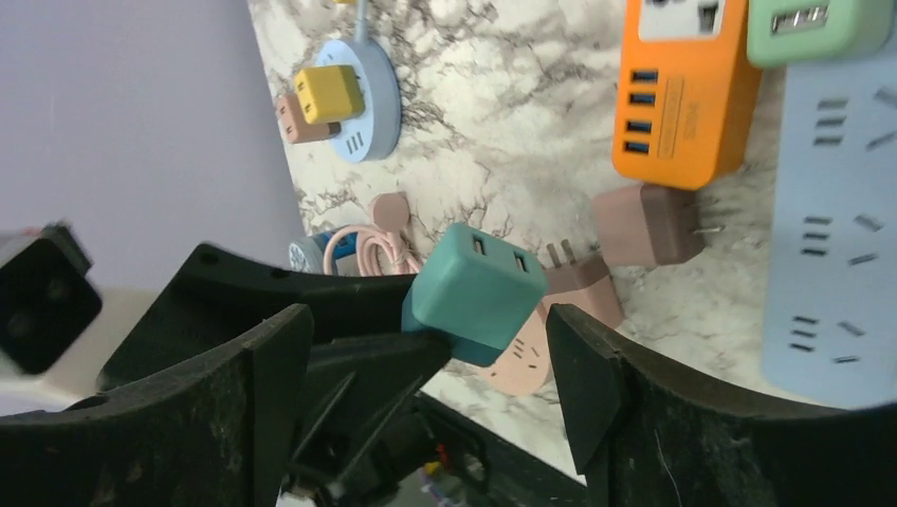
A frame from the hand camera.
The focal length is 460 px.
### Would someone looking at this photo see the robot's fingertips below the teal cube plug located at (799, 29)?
Yes.

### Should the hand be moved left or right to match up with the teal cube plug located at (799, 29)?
Right.

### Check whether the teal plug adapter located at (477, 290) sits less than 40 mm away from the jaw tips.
Yes.

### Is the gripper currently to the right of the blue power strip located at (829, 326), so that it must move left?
No.

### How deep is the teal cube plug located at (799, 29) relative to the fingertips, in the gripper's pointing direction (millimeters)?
44 mm.

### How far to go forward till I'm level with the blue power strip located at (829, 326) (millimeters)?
9 mm.

